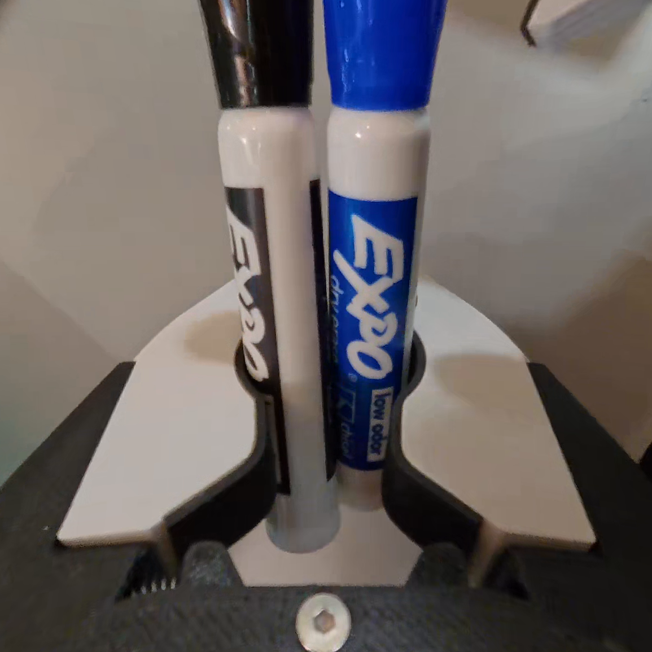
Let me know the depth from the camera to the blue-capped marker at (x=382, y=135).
Somewhere near 0.066 metres.
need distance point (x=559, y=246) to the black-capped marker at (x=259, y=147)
Estimated: 0.145 metres.
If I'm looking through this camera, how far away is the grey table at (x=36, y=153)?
Looks like 0.276 metres.
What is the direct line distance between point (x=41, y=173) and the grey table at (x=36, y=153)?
It's about 0.016 metres.
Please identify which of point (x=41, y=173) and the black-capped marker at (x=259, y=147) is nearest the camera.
The black-capped marker at (x=259, y=147) is closer.
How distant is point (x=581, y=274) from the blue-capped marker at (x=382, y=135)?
Approximately 0.136 metres.
